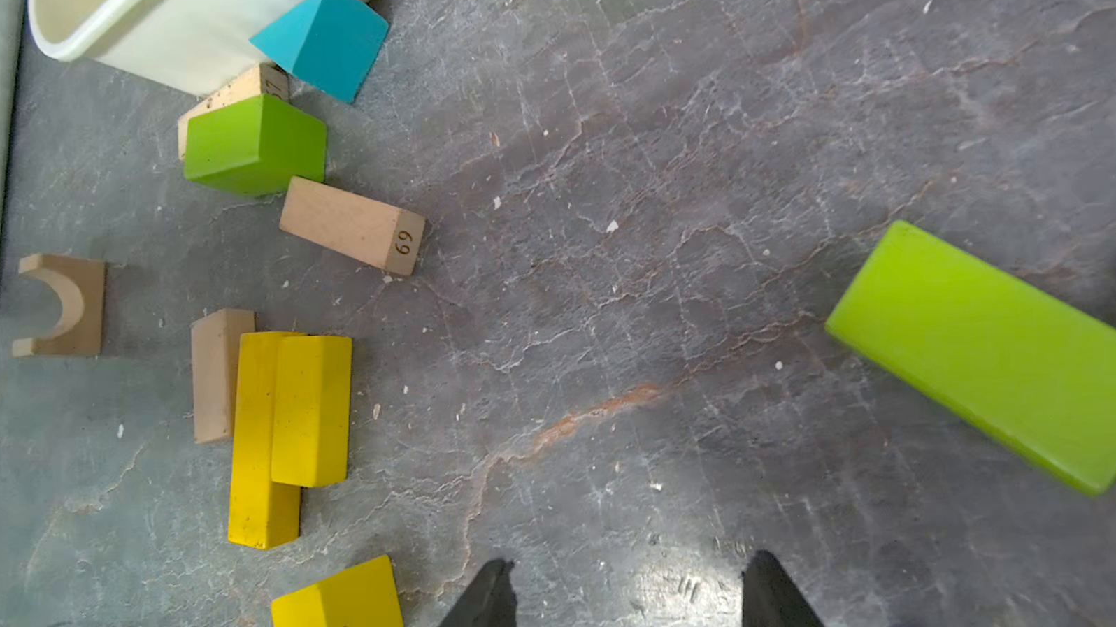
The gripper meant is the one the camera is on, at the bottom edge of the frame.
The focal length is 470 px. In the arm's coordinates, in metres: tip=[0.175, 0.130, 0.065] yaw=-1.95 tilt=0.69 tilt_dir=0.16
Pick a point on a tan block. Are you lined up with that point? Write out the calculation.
Tan block: at (366, 229)
Spot straight below the gripper: (699, 520)
Offset right in the image: about -0.137 m
Offset up in the image: about 0.100 m
Image right, in the arm's axes = (cos(yaw), sin(yaw)) = (cos(-1.95), sin(-1.95)) = (-0.370, -0.929)
Image up, in the arm's axes = (-sin(yaw), cos(yaw)) = (0.929, -0.370)
Move = offset right * image right + offset up * image up = -0.137 * (-0.370, -0.929) + 0.100 * (0.929, -0.370) = (0.144, 0.090) m
New position = tip + move = (0.175, 0.130) + (0.144, 0.090) = (0.319, 0.220) m
Distance to move = sqrt(0.144^2 + 0.090^2) = 0.170 m
Lined up (within 0.02 m)? 0.170 >= 0.02, so no
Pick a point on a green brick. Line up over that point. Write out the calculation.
Green brick: at (1037, 372)
Spot straight below the gripper: (699, 520)
Offset right in the image: about 0.079 m
Offset up in the image: about 0.043 m
Image right, in the arm's axes = (cos(yaw), sin(yaw)) = (cos(-1.95), sin(-1.95)) = (-0.370, -0.929)
Image up, in the arm's axes = (-sin(yaw), cos(yaw)) = (0.929, -0.370)
Move = offset right * image right + offset up * image up = 0.079 * (-0.370, -0.929) + 0.043 * (0.929, -0.370) = (0.011, -0.089) m
New position = tip + move = (0.175, 0.130) + (0.011, -0.089) = (0.186, 0.041) m
Distance to move = sqrt(0.011^2 + (-0.089)^2) = 0.090 m
Lined up before the move (within 0.02 m)? 0.090 >= 0.02, so no
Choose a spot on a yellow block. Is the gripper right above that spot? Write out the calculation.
Yellow block: at (338, 619)
Spot straight below the gripper: (699, 520)
Offset right in the image: about -0.128 m
Offset up in the image: about -0.040 m
Image right, in the arm's axes = (cos(yaw), sin(yaw)) = (cos(-1.95), sin(-1.95)) = (-0.370, -0.929)
Image up, in the arm's axes = (-sin(yaw), cos(yaw)) = (0.929, -0.370)
Move = offset right * image right + offset up * image up = -0.128 * (-0.370, -0.929) + (-0.040) * (0.929, -0.370) = (0.010, 0.134) m
New position = tip + move = (0.175, 0.130) + (0.010, 0.134) = (0.185, 0.264) m
Distance to move = sqrt(0.010^2 + 0.134^2) = 0.134 m
Lined up (within 0.02 m)? 0.134 >= 0.02, so no
